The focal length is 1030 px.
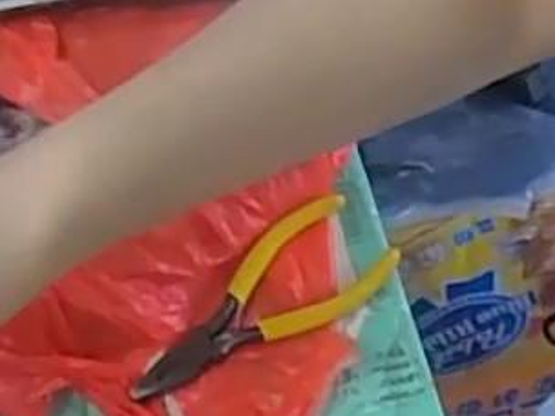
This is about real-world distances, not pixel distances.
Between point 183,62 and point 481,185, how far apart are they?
1.544 ft

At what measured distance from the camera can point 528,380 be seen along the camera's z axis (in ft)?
3.322

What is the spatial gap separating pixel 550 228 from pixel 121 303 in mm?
492

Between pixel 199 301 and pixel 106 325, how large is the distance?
3.8 cm

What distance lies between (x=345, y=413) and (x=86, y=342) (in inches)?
3.93

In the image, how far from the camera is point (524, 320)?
2.979 ft

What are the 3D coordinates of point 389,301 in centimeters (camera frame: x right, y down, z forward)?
(4.4, 3.7, 40.1)

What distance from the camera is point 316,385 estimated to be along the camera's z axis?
37.6cm

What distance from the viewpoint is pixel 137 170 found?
296 millimetres

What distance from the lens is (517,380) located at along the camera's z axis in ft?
3.314

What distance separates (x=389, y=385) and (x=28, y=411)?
13.1cm

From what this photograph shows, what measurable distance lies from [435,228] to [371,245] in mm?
342

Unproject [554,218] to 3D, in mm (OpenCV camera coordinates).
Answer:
(210, 8, 784)

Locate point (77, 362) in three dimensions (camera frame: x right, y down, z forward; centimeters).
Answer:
(-7.3, 5.7, 37.7)

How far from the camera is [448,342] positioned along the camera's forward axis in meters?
0.909

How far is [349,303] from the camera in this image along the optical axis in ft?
1.301

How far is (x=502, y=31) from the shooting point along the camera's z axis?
0.366 metres

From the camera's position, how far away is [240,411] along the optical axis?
1.252ft
